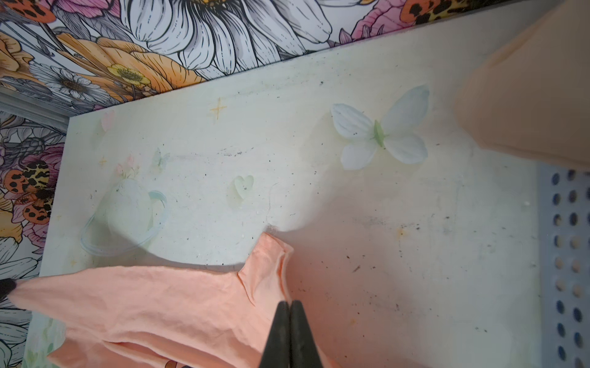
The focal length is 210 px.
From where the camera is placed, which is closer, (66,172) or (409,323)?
(409,323)

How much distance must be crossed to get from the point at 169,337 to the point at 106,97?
506mm

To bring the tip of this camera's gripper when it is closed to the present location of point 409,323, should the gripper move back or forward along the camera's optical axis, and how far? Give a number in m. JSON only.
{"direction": "forward", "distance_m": 0.107}

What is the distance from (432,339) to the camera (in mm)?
193

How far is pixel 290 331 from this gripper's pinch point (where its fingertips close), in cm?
2.3

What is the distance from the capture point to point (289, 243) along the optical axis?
0.261 meters

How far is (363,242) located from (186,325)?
0.891ft

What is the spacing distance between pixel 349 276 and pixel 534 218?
16.6 centimetres

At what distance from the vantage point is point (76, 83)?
0.429 meters

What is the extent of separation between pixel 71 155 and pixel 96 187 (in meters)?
0.163

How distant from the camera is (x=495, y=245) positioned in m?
0.184

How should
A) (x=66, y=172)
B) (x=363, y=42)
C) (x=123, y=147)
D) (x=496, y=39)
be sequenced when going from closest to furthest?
1. (x=496, y=39)
2. (x=363, y=42)
3. (x=123, y=147)
4. (x=66, y=172)

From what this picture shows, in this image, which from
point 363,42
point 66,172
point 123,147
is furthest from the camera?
point 66,172

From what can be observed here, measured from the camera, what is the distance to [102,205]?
1.437 ft

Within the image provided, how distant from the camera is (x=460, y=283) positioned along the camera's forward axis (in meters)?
0.190

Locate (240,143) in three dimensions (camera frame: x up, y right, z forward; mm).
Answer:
(72, -75, 313)

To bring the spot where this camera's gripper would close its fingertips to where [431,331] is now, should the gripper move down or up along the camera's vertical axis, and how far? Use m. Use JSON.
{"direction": "down", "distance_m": 0.070}

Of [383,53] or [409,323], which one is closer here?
[409,323]

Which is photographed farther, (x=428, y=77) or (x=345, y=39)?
(x=345, y=39)

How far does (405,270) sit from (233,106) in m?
0.313

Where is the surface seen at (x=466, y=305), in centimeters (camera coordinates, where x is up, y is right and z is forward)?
(-9.4, 16.0, 18.6)

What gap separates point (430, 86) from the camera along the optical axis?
0.221 metres

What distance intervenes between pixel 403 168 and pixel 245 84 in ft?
0.841

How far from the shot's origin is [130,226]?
0.391 metres

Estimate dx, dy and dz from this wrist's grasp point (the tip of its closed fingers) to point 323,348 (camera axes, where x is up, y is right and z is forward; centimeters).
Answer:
(-11.0, 3.8, 13.5)

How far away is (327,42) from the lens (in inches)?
11.09

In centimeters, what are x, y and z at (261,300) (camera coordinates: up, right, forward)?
(-12.2, -3.5, 25.4)
